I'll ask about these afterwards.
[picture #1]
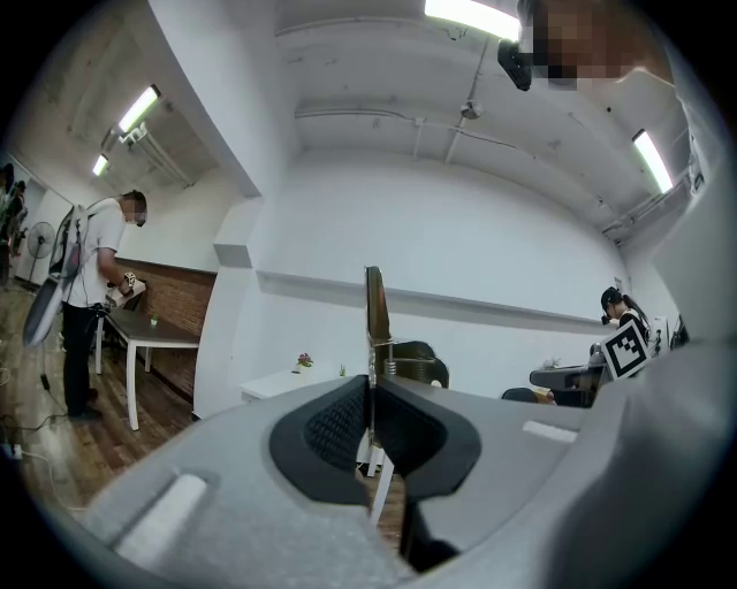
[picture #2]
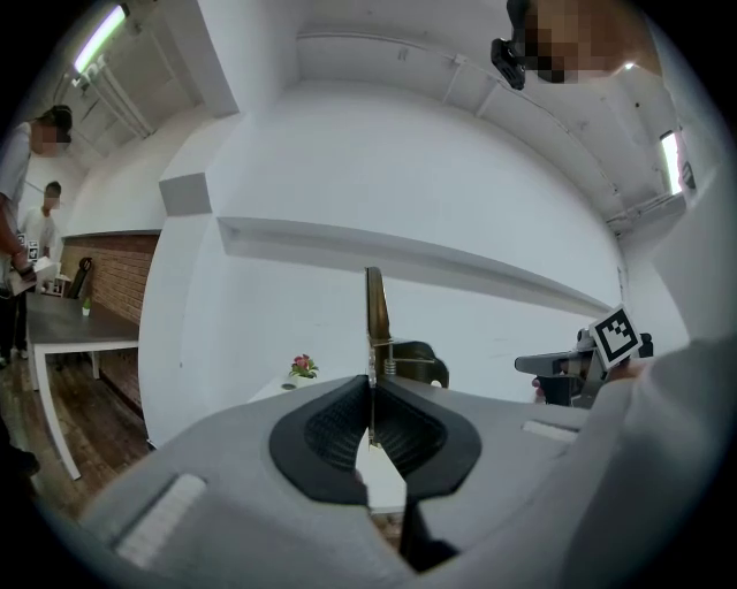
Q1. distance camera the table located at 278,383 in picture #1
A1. ~0.86 metres

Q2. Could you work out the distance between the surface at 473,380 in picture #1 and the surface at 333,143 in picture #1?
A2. ~2.92 metres

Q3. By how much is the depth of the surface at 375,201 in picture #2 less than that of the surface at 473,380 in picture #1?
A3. 0.44 metres

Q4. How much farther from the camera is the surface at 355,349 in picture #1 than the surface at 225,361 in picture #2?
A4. 0.59 metres

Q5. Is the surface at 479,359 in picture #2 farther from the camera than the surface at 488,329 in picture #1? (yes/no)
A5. no

